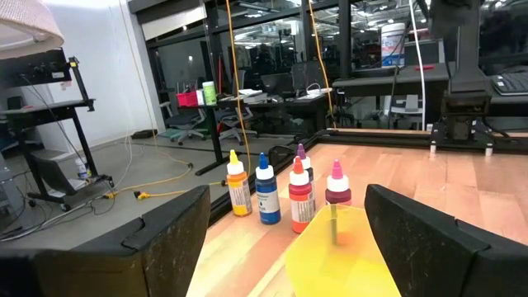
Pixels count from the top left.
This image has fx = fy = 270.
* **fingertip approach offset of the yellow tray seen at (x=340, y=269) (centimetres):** 17.3
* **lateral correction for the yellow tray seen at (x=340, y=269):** right
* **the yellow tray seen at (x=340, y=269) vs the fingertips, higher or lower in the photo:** lower
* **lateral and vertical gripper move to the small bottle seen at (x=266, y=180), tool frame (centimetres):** 1.0 to the left, then 13.7 down
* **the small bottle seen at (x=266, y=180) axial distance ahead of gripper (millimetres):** 297
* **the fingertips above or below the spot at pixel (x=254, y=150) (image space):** below
